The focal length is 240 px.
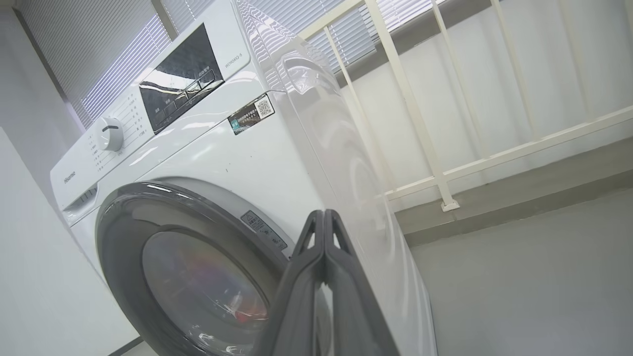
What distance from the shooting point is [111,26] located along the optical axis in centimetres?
137.3

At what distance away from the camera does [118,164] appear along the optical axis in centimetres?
39.8

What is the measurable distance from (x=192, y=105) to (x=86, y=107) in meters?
1.97

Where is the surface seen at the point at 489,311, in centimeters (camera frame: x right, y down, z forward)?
(49.6, 32.4, 68.0)

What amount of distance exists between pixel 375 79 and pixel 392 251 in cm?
92.7

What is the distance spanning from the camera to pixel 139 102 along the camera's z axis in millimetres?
344

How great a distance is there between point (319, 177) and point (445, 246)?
3.075 ft

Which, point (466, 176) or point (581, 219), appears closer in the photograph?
point (581, 219)

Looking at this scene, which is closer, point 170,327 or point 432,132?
point 170,327

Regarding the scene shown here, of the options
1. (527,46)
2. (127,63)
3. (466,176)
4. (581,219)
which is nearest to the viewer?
(581,219)

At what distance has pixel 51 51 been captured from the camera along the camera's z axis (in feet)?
5.08

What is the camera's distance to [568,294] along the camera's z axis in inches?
23.83

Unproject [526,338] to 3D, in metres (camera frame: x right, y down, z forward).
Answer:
(0.511, 0.342, 0.564)

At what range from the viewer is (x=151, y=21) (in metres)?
1.29

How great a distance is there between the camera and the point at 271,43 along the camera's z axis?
0.33 m

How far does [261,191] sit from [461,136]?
44.46 inches

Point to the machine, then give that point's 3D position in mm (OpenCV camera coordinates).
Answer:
(247, 163), at (-91, -45, 322)

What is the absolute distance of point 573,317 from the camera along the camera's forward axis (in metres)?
0.55

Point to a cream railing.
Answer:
[440,179]
